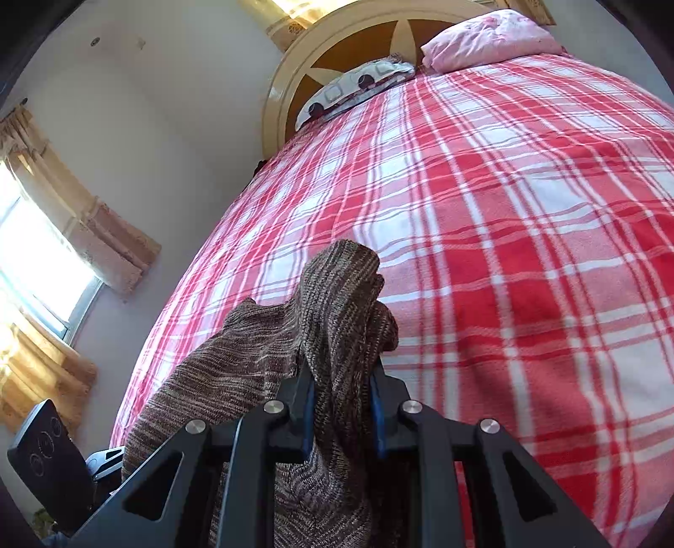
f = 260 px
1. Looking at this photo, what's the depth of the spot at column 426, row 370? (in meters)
0.15 meters.
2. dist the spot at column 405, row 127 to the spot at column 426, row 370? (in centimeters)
47 centimeters.
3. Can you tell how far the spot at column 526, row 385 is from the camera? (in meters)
0.10 meters.
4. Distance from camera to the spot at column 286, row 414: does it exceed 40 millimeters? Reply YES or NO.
YES.
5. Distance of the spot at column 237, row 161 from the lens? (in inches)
70 inches.
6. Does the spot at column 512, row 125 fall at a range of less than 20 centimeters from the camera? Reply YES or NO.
NO.
